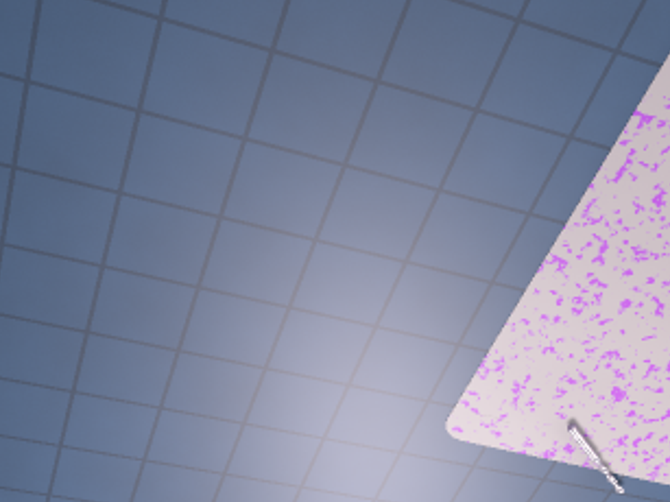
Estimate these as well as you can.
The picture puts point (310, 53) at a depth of 301 millimetres.
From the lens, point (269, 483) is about 422 millimetres away.
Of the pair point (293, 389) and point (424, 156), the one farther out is point (293, 389).
